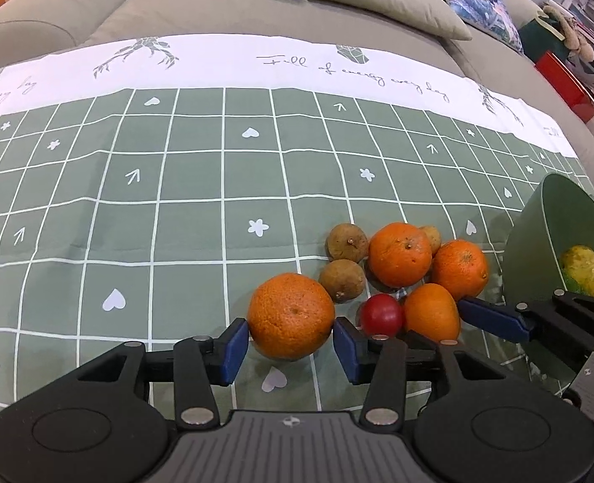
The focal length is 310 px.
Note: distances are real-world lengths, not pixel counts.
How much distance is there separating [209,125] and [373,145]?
0.489 ft

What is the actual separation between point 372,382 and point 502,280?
8.88 inches

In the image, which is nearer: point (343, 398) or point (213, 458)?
point (213, 458)

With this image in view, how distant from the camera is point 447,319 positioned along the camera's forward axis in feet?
0.546

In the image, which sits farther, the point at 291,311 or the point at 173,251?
the point at 173,251

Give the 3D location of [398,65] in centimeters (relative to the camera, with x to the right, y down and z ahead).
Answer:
(15.1, -26.0, 39.5)

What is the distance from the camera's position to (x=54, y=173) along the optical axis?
0.198m

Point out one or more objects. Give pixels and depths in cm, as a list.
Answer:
- tablecloth (352,74): 34.9 cm

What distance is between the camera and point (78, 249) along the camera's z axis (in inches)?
6.82

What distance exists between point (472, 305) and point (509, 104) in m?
0.512

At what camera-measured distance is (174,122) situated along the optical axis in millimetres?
247

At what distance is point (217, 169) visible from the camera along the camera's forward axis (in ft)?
0.749

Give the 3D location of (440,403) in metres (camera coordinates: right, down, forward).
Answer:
(0.032, 0.036, 0.057)

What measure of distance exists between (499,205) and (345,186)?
180 millimetres

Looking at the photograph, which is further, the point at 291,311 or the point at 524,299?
the point at 524,299

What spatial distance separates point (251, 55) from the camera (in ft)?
1.083

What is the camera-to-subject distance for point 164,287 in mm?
176

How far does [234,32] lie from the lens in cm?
36.5
